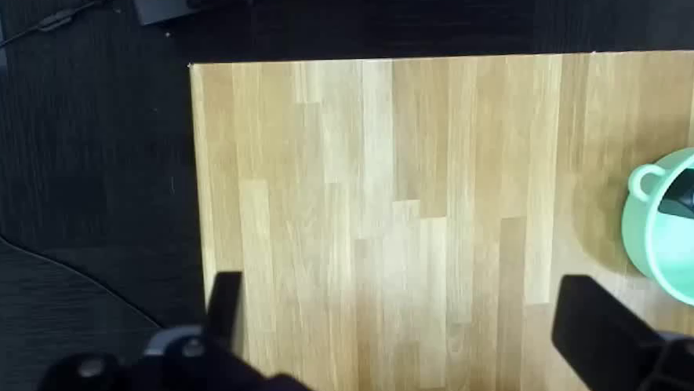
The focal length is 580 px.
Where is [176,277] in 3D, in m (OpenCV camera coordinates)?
(-0.393, 0.189, 1.287)

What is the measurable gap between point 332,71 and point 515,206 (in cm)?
22.7

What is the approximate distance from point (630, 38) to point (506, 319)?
3.470ft

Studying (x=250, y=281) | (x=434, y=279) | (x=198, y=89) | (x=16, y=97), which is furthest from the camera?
(x=16, y=97)

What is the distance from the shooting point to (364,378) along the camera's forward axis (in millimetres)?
586

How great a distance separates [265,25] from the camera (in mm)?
1236

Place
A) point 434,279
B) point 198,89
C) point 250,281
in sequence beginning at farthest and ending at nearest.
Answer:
point 434,279, point 250,281, point 198,89

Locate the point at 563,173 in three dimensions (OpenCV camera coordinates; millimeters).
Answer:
(213, -21, 596)

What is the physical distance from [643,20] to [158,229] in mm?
1205

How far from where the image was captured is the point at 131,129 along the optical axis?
47.78 inches

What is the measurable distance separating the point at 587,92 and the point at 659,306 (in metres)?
0.246

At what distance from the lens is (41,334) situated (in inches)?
49.01

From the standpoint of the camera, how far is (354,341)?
1.897 ft

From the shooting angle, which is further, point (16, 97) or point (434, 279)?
point (16, 97)

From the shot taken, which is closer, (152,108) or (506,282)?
(506,282)

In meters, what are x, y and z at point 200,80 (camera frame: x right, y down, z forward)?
(-0.132, -0.103, 0.513)

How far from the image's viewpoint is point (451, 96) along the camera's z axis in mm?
561

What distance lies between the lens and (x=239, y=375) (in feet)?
0.333

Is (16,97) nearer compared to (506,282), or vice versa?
(506,282)

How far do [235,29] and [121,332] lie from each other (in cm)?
73.1

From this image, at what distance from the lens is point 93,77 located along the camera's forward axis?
1.180 m

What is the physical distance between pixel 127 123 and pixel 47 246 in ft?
1.078

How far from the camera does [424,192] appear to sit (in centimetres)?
57.0
